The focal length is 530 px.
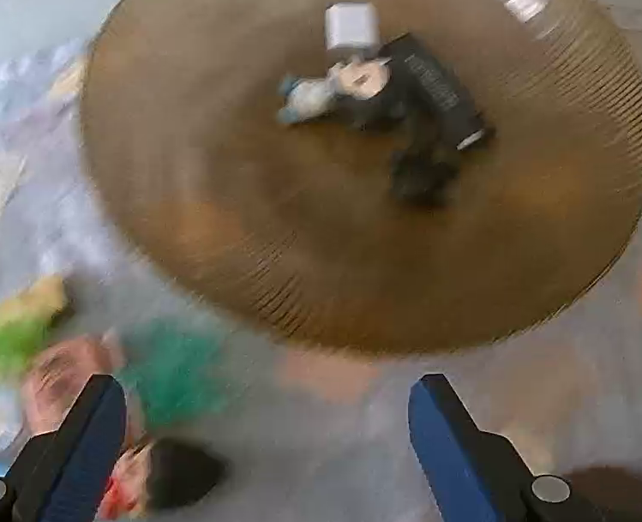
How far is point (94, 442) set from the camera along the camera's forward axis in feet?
0.302

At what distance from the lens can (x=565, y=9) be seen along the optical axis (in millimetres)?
238

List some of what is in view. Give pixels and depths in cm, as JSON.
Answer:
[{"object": "plate", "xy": [240, 256], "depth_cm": 23.8}]

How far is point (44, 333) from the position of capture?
232mm

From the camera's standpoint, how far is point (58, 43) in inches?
12.70

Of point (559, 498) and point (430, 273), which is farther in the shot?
point (430, 273)

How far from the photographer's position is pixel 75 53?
1.034ft

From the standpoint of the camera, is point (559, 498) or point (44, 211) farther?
point (44, 211)

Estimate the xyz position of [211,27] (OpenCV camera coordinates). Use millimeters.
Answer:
(-61, -135, 279)

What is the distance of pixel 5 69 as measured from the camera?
314mm

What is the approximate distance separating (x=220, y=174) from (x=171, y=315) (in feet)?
0.257

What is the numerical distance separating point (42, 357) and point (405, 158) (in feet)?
0.669

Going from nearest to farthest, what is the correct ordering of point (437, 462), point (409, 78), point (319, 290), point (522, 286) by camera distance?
point (437, 462)
point (522, 286)
point (319, 290)
point (409, 78)

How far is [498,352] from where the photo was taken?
0.240 metres

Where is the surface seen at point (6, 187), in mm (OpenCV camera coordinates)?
(-190, -44, 278)

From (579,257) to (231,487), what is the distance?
7.02 inches

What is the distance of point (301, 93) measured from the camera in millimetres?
267

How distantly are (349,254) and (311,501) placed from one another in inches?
4.64
